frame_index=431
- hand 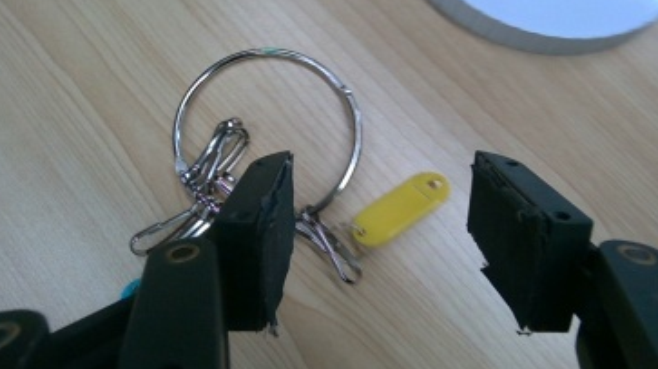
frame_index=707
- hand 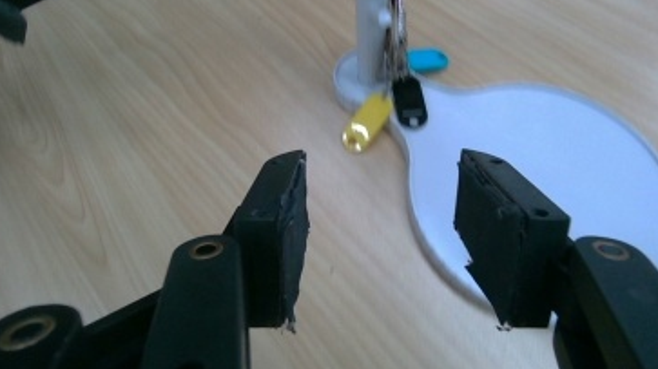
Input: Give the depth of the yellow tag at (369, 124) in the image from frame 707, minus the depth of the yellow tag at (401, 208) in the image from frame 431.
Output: 113 millimeters
